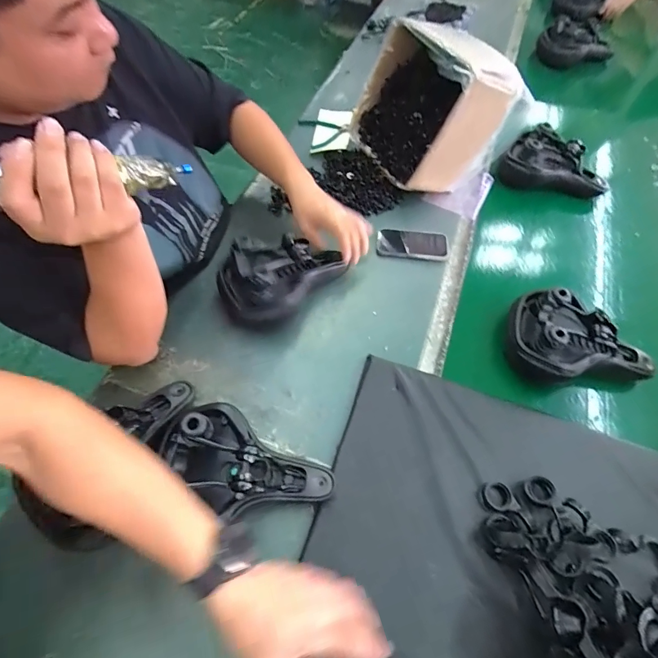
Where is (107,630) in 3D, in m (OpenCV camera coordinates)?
(-0.285, 0.389, 0.506)

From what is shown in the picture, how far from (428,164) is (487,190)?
0.237 meters

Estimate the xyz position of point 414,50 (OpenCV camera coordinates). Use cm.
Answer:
(18.4, -60.0, 84.6)

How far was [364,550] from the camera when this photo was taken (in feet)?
1.805

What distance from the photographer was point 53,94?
452 millimetres

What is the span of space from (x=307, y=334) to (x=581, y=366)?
47.6cm

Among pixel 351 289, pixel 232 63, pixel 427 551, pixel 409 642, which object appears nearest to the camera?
pixel 409 642

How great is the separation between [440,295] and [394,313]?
11.0 cm

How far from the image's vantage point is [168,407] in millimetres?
607

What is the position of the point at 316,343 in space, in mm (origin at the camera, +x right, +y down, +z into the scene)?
(-23, 27, 731)

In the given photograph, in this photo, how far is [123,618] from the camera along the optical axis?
0.513m

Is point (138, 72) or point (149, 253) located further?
point (138, 72)

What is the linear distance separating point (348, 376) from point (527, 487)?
316mm

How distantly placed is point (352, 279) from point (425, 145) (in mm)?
316

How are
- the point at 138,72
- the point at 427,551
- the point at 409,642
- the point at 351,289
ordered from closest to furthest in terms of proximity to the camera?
the point at 409,642 → the point at 427,551 → the point at 138,72 → the point at 351,289

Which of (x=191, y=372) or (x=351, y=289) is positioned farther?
(x=351, y=289)

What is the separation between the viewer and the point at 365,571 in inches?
21.18

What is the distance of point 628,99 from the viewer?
1555 mm

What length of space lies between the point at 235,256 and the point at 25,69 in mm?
366

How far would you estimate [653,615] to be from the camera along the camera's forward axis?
0.401 m

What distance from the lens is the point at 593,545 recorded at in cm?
47.4

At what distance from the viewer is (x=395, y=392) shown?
666 millimetres

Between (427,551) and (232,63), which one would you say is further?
(232,63)
